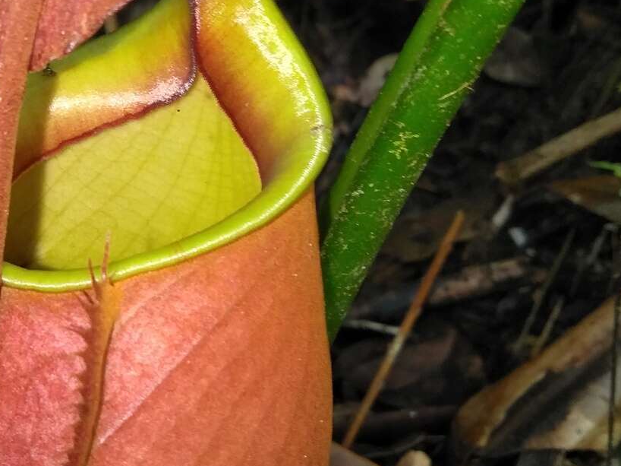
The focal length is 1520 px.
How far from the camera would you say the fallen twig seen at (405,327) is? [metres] 0.33 m
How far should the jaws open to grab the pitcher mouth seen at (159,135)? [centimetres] 4 cm
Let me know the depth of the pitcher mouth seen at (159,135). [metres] 0.25 m
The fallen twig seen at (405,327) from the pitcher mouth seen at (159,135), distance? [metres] 0.11 m
